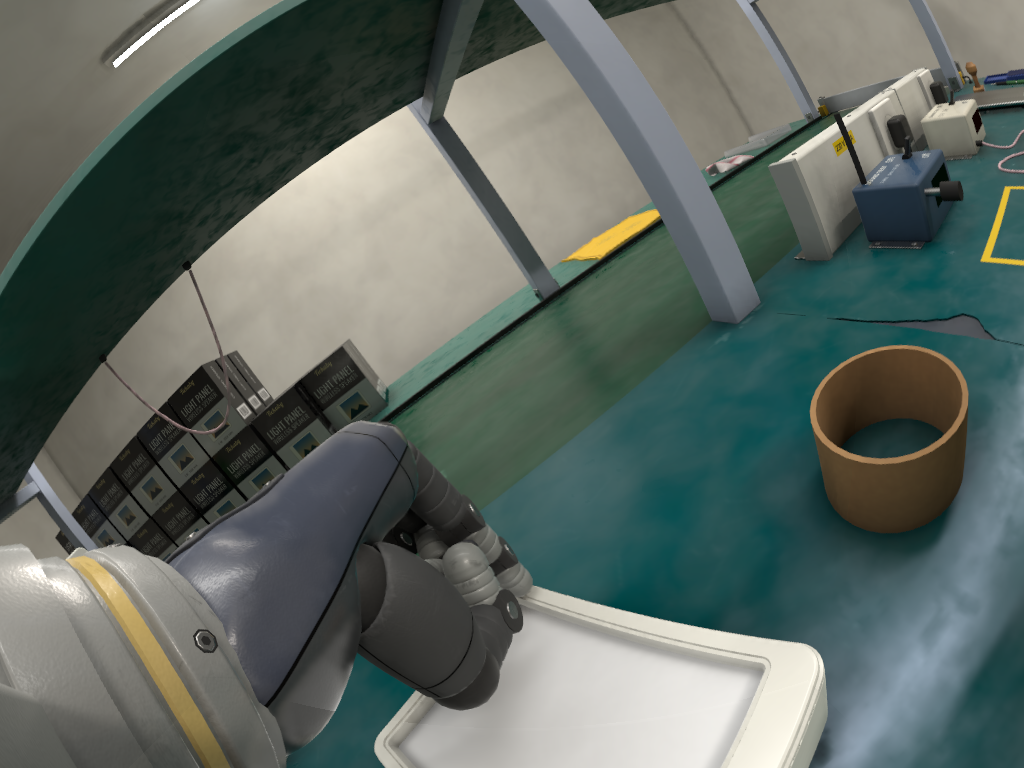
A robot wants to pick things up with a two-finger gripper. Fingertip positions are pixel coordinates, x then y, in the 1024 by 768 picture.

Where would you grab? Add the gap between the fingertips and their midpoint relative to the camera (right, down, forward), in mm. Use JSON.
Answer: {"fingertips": [[813, 454], [972, 432]], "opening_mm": 90, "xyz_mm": [186, 30, 156]}

